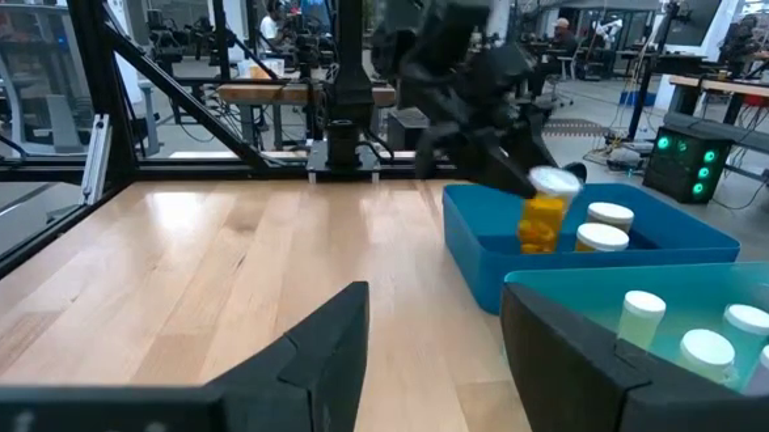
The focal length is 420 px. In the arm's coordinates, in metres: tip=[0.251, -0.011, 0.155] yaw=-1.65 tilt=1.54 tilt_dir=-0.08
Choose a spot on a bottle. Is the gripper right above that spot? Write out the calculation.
Bottle: pixel (546, 208)
Going straight down, the gripper lands: below the picture
Error right in the picture ≈ 0.137 m
Error up in the picture ≈ 0.285 m
Picture right, in the arm's axes = (cos(yaw), sin(yaw)) = (cos(-1.65), sin(-1.65)) = (-0.079, -0.997)
Picture up, in the arm's axes = (-sin(yaw), cos(yaw)) = (0.997, -0.079)
Move = error right × picture right + error up × picture up = 0.137 × (-0.079, -0.997) + 0.285 × (0.997, -0.079) = (0.273, -0.159) m
Target = tip + move = (0.251, -0.011) + (0.273, -0.159) = (0.524, -0.170) m
Distance to move = √(0.273² + (-0.159)²) = 0.316 m
Lined up (within 0.02 m)? 0.316 ≥ 0.02, so no
